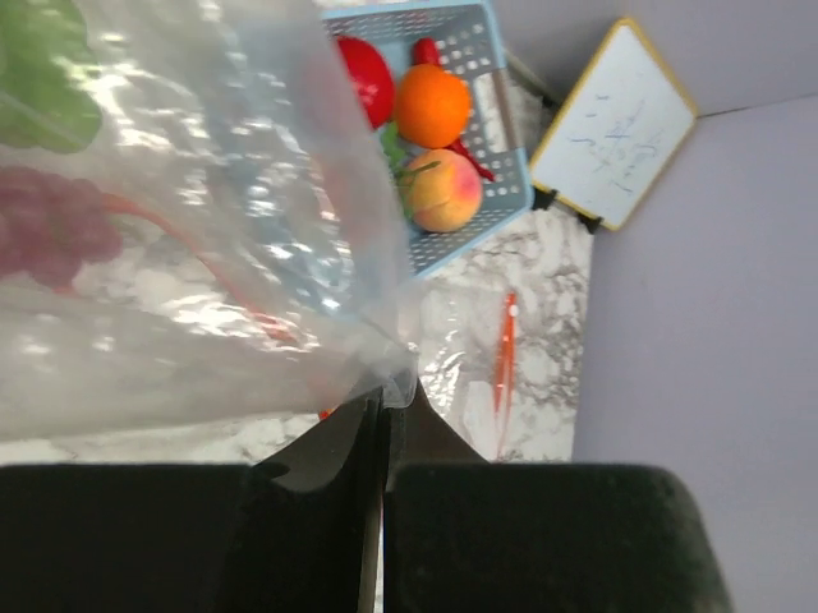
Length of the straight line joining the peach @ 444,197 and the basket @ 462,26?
roughly 17.8 cm
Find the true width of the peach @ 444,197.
My estimate is 7.4 cm.
